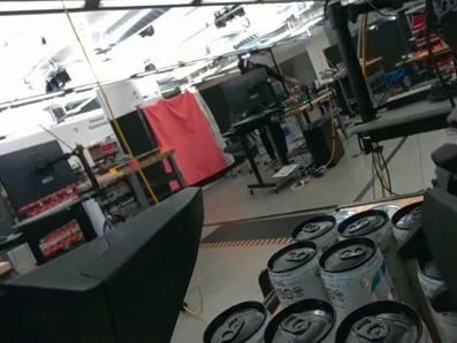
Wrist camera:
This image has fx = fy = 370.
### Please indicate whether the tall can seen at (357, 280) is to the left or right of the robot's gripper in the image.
right

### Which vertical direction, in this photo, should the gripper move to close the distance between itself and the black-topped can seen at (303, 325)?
down

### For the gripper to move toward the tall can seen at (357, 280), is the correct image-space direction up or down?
down

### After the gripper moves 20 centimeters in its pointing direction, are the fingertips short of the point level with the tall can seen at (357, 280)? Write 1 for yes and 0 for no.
0

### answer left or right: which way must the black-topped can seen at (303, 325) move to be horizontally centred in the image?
left

